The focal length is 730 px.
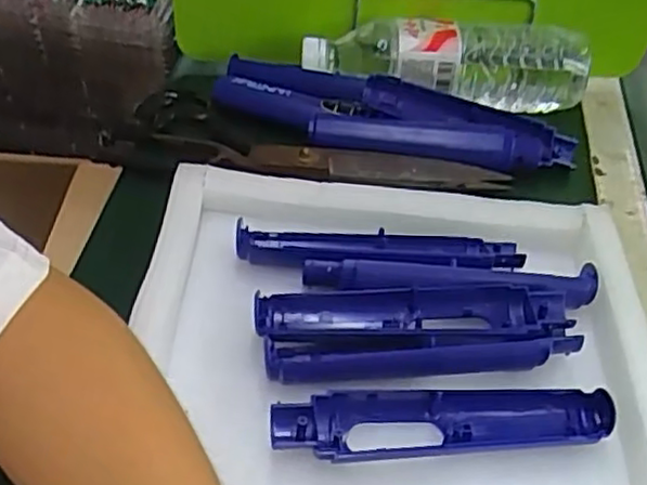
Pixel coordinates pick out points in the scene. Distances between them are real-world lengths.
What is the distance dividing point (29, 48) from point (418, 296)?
0.681 metres

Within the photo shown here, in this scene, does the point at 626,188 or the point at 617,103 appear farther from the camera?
the point at 617,103

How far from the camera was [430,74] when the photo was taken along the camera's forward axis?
576mm

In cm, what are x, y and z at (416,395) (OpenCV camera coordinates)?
(4.9, 8.0, 37.1)

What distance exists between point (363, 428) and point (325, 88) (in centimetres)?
30.3

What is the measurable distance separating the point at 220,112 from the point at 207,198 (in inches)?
5.09

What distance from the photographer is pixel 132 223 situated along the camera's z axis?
1.827ft

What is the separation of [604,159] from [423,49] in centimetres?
17.3

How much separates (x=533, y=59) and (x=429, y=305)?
0.276m

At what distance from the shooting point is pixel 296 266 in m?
0.441

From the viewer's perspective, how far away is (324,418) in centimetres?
36.0

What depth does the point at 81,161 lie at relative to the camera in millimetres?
931

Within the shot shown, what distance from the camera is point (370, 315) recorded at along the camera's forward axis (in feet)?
1.341

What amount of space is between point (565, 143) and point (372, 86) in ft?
0.514

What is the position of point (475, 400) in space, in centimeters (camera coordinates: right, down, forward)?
(8.0, 8.3, 37.4)

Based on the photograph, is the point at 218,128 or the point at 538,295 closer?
the point at 538,295

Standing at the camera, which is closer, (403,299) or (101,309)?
(101,309)

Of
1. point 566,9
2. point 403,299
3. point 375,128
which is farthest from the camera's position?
point 566,9

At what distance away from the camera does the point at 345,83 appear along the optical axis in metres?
0.579

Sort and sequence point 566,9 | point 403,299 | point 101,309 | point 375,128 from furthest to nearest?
point 566,9
point 375,128
point 403,299
point 101,309

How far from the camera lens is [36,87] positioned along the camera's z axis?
0.932 m

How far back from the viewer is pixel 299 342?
0.395 meters

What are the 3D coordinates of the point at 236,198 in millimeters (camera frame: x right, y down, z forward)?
(-55, -27, 474)
